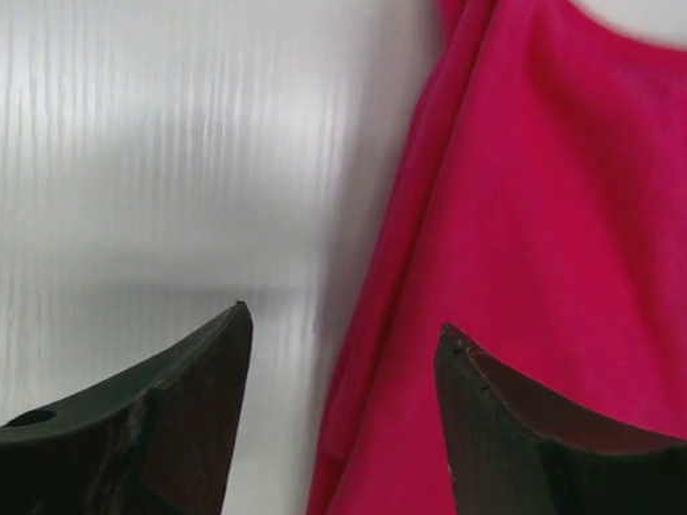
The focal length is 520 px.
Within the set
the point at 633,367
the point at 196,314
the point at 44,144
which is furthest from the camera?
the point at 633,367

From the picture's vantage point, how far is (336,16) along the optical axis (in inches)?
7.06

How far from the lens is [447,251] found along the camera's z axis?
0.181 meters

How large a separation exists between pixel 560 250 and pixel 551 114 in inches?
2.08

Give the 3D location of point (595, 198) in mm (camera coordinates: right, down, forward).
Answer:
(103, -24, 208)

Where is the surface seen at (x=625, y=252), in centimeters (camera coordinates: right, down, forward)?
(12.1, -0.2, 21.8)

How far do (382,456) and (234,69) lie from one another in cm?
14.5

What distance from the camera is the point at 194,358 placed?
115mm

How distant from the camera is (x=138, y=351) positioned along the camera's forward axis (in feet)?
0.573

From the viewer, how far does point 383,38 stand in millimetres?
187

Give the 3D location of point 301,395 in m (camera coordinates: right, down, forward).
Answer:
(-0.016, 0.053, 0.199)

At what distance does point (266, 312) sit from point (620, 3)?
19.9cm

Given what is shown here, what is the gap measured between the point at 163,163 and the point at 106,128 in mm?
19

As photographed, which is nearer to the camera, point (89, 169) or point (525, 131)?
point (89, 169)

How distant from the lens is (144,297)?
172mm

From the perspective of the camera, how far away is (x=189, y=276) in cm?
17.6

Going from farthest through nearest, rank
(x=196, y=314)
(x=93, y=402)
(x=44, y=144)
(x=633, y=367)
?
(x=633, y=367), (x=196, y=314), (x=44, y=144), (x=93, y=402)

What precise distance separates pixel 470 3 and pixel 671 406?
21.0cm

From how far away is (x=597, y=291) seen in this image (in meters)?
0.216

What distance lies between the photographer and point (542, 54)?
183mm

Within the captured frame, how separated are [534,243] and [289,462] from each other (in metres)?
0.128

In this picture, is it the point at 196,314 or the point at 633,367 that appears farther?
the point at 633,367

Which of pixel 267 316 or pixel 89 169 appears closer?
pixel 89 169
